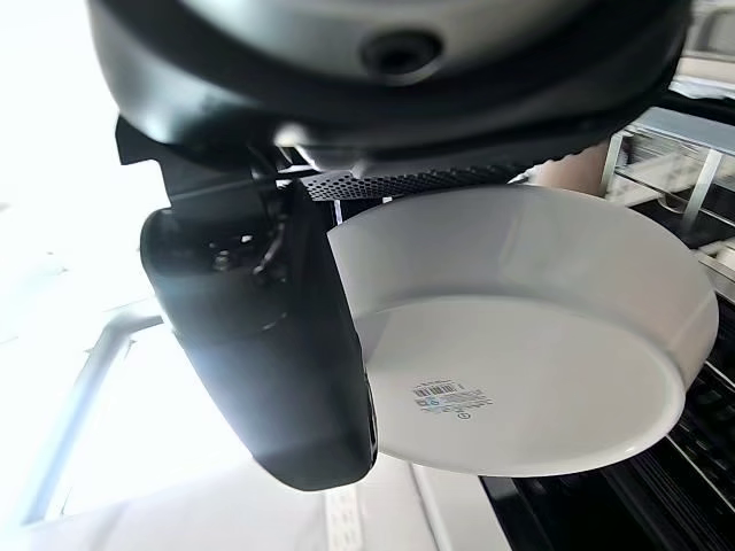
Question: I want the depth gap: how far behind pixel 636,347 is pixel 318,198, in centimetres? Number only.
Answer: 3.2

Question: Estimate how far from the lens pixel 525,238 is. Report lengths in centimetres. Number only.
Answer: 10.1

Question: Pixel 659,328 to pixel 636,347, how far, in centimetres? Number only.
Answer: 0.8

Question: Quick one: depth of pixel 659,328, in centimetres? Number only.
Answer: 10.3

